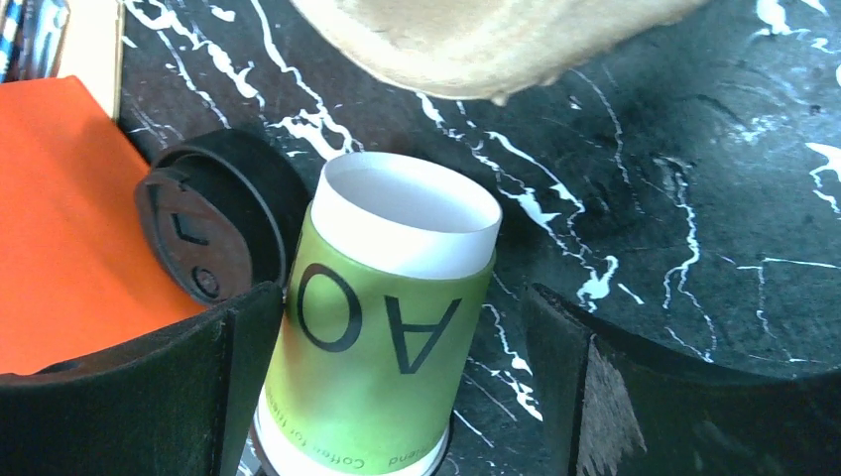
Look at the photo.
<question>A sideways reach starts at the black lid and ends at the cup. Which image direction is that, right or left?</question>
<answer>right</answer>
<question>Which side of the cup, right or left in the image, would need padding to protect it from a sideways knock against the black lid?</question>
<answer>left</answer>
